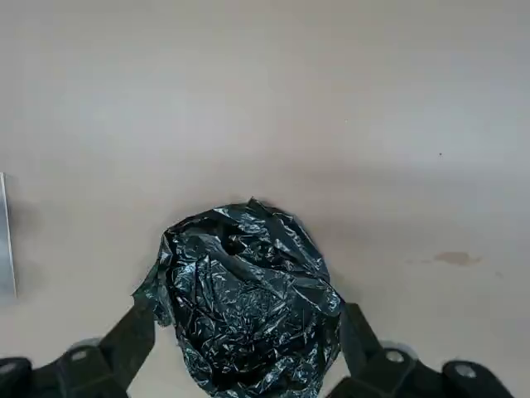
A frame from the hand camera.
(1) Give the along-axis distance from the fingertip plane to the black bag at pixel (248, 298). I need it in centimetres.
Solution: roughly 40.8cm
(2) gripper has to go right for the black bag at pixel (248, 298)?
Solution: no
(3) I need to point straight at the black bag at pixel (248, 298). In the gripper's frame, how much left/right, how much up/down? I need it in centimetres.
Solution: 3.2cm to the left and 17.5cm down
